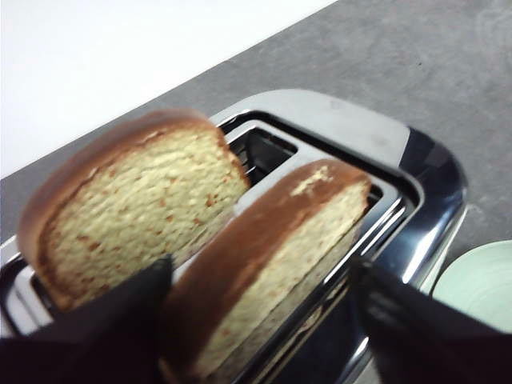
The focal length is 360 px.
How distant is the bread at pixel x=145, y=194 from the gripper fingertips?
Answer: 67 mm away.
Where does the mint-green plate at pixel x=474, y=286 sit laterally compared with the fingertips?
Answer: Just about 187 mm to the right.
I need the approach-axis distance from the fingertips to the mint-green plate at pixel x=474, y=286.
Answer: Something like 158 mm.
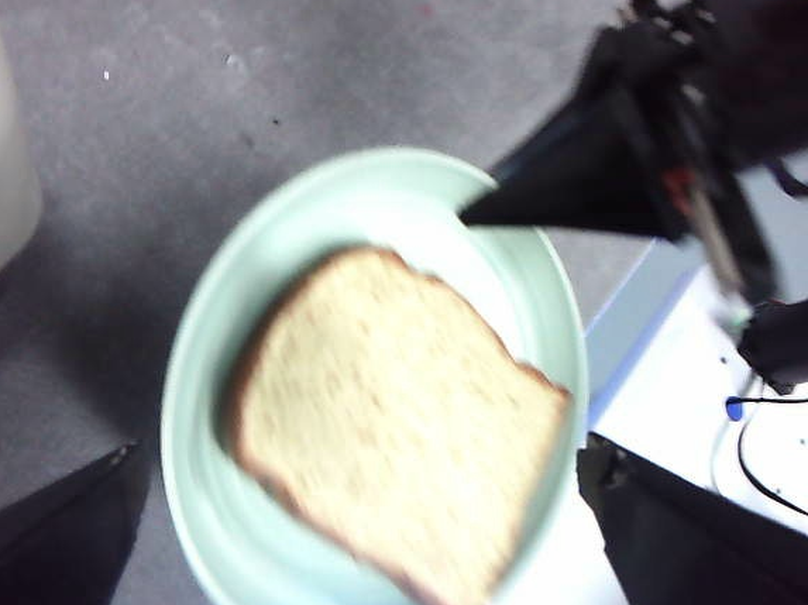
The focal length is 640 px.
How distant is the bread at pixel x=387, y=416 from the gripper fingertips?
Answer: 91 mm away.
Where does the mint-green plate at pixel x=295, y=594 sit laterally compared with the fingertips?
Answer: Just about 25 mm to the left.
I need the approach-axis distance from the fingertips to the mint-green plate at pixel x=295, y=594.
Answer: Something like 61 mm.
